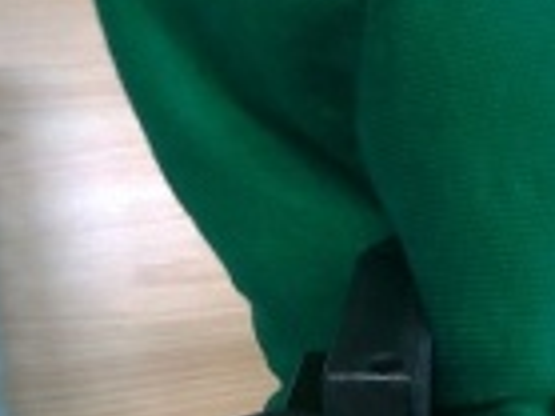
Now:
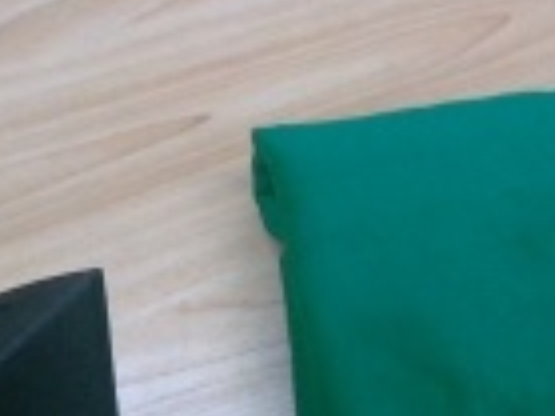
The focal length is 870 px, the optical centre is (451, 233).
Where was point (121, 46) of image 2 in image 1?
hidden
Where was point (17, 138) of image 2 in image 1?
hidden
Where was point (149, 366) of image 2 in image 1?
hidden
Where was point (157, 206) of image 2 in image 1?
hidden
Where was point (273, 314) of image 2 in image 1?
hidden
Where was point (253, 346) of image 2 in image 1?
hidden
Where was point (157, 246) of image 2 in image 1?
hidden
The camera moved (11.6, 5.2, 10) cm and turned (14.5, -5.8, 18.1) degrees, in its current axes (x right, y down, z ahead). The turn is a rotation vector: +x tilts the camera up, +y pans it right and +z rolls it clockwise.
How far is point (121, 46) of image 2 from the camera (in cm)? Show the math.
Same point in image 1: hidden, so can't triangulate
Estimated depth ≈ 26.1 cm
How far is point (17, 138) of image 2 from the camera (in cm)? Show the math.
Same point in image 1: hidden, so can't triangulate
Estimated depth ≈ 24.0 cm
